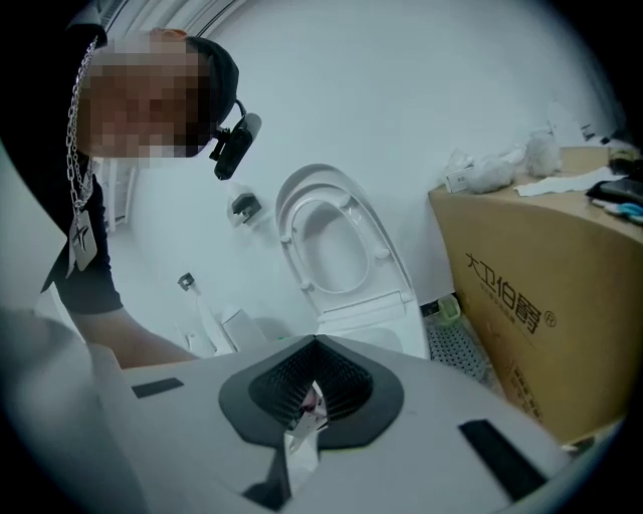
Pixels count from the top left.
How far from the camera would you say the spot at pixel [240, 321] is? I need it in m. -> The camera is 0.830 m from the spot at pixel [240, 321].
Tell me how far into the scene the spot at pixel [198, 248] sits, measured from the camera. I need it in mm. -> About 1033 mm from the camera.
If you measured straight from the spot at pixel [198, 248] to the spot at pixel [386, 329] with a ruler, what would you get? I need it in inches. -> I get 53.3 in.
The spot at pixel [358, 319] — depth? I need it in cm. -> Roughly 49.1 cm.
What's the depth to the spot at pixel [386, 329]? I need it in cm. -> Estimated at 41.0 cm.
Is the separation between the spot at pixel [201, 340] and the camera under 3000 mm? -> Yes.
